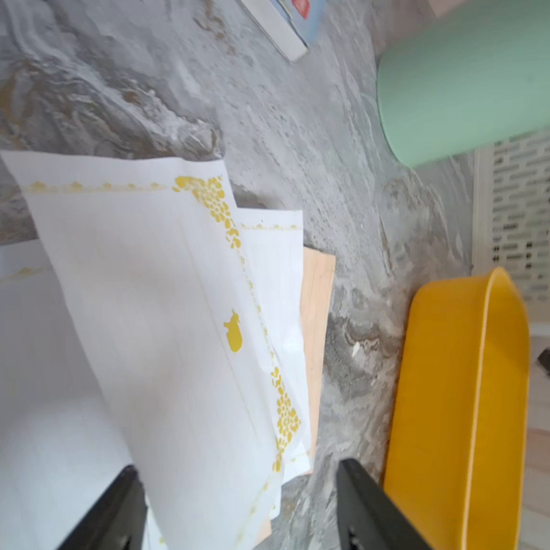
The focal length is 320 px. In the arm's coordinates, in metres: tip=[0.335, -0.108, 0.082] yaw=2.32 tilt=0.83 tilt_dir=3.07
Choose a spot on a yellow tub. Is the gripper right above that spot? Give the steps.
Yellow tub: at (456, 442)
Going straight down, the gripper lands at: (150, 418)
Offset right in the picture ≈ 0.199 m
Offset up in the picture ≈ -0.040 m
Picture right, in the arm's axes = (cos(yaw), sin(yaw)) = (cos(2.32), sin(2.32)) = (-0.681, 0.732)
Picture up, in the arm's axes = (-sin(yaw), cos(yaw)) = (-0.732, -0.681)
Move = offset right × picture right + offset up × picture up = 0.199 × (-0.681, 0.732) + (-0.040) × (-0.732, -0.681) = (-0.106, 0.173) m
Target = tip + move = (0.335, -0.108) + (-0.106, 0.173) = (0.229, 0.065) m
Length of the move = √((-0.106)² + 0.173²) = 0.203 m
Lined up (within 0.02 m)? 0.203 ≥ 0.02, so no
